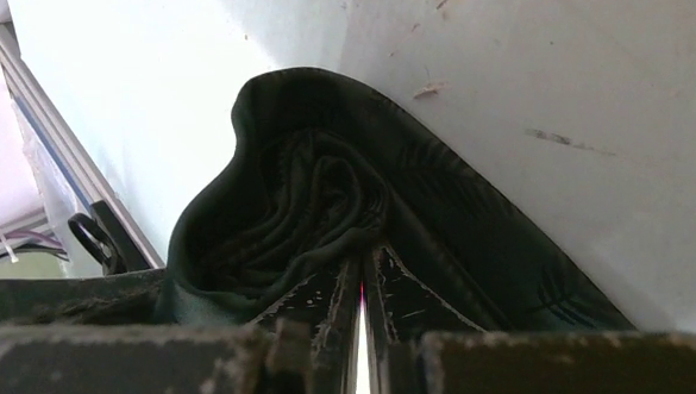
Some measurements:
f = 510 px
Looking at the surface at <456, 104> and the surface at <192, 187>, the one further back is the surface at <192, 187>.
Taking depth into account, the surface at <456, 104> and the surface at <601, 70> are 33mm apart.
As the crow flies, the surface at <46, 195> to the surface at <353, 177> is 583mm.
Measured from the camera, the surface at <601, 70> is 86mm away.
